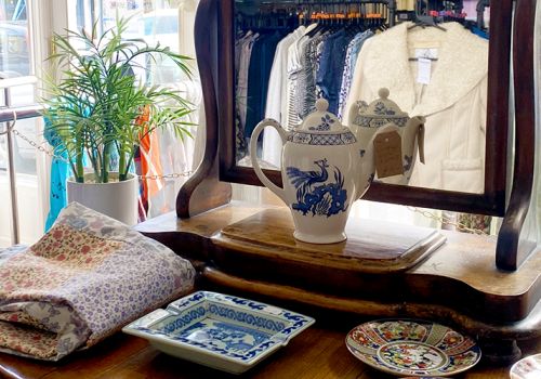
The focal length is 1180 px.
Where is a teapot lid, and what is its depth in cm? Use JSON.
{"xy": [321, 129], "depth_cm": 183.4}
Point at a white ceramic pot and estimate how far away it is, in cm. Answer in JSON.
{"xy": [319, 173], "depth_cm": 183.0}
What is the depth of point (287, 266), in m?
1.863
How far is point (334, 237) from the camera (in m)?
1.892
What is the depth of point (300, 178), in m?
1.848
